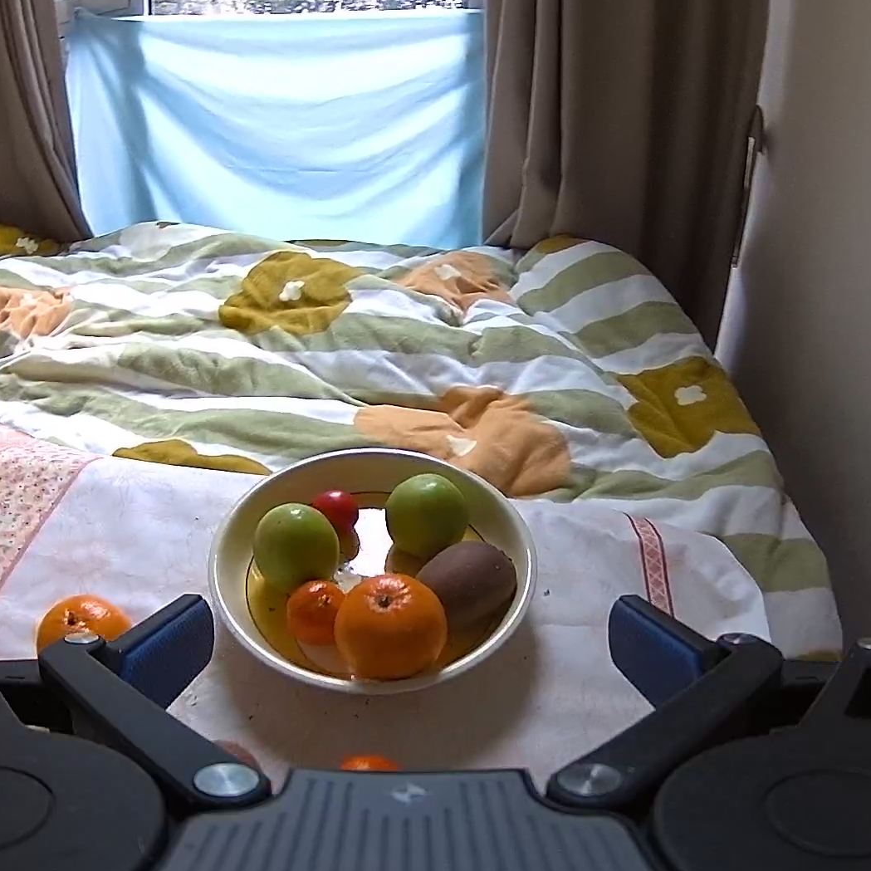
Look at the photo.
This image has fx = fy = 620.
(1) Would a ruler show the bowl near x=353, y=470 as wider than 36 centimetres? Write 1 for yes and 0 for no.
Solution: 0
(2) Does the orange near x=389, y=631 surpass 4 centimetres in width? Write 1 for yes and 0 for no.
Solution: 1
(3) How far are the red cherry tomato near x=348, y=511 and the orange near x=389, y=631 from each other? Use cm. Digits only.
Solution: 12.5
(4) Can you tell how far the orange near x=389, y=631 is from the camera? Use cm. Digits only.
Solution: 29.9
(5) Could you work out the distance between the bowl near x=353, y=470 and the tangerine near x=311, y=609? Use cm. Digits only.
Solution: 13.4
